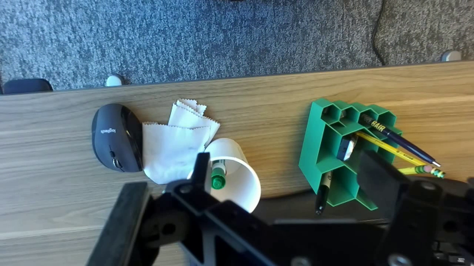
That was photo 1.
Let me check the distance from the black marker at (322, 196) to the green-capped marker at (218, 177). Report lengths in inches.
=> around 5.3 inches
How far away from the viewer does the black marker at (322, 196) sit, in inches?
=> around 13.3 inches
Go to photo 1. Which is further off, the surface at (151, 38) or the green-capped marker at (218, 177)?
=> the surface at (151, 38)
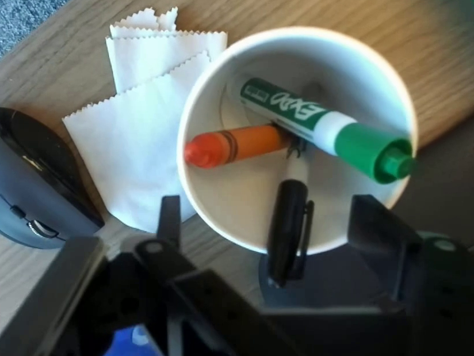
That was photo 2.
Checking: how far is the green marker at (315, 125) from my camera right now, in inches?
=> around 6.9 inches
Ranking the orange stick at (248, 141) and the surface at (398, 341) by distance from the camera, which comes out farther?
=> the orange stick at (248, 141)
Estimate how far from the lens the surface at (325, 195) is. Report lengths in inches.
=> around 7.7 inches
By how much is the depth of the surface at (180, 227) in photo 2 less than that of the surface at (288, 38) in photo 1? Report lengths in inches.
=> 37.2 inches
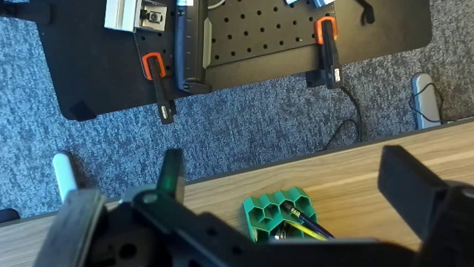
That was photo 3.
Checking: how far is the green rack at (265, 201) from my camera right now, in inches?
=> around 23.2 inches
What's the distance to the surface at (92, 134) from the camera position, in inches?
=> around 51.4 inches
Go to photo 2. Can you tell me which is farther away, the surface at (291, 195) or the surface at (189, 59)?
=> the surface at (189, 59)
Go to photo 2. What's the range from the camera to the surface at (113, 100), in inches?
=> around 10.2 inches
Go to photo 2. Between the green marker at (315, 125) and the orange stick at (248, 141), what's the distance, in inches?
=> around 1.2 inches
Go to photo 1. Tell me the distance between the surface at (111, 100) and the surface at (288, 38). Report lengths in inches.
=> around 33.7 inches
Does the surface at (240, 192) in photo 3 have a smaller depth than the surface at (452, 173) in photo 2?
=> no
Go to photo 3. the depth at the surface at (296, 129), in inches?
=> around 54.0 inches
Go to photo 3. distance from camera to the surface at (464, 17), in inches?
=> around 52.2 inches
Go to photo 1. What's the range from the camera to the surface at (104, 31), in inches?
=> around 41.6 inches
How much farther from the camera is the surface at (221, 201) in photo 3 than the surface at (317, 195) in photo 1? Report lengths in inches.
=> 10.8 inches
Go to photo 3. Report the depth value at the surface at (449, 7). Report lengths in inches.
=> around 51.7 inches
